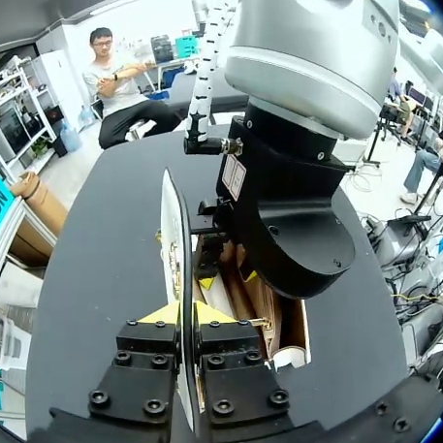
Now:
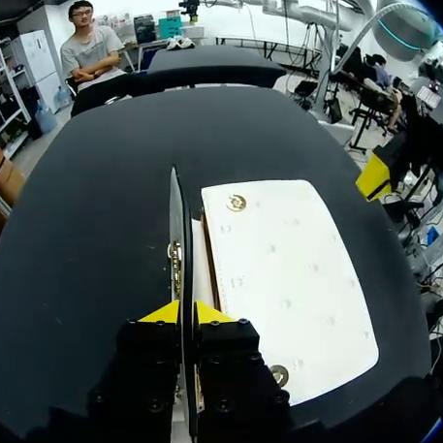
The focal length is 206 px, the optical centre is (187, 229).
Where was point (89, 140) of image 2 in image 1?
[122, 177]
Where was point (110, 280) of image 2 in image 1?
[146, 292]
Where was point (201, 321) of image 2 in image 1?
on the gripper
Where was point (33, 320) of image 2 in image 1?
[85, 320]
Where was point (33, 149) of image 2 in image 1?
[59, 166]
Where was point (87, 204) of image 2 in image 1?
[127, 235]
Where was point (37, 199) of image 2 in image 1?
[82, 227]
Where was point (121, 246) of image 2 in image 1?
[155, 268]
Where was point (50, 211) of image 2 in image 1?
[96, 239]
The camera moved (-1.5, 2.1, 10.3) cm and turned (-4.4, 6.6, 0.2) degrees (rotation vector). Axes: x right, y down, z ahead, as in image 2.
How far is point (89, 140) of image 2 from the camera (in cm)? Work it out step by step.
Same point in image 1: (122, 177)
Lens distortion: too large to triangulate
Depth ≈ 41.2 cm
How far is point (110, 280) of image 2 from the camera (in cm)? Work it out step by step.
Same point in image 1: (146, 292)
Lens distortion: too large to triangulate
Depth ≈ 21.7 cm
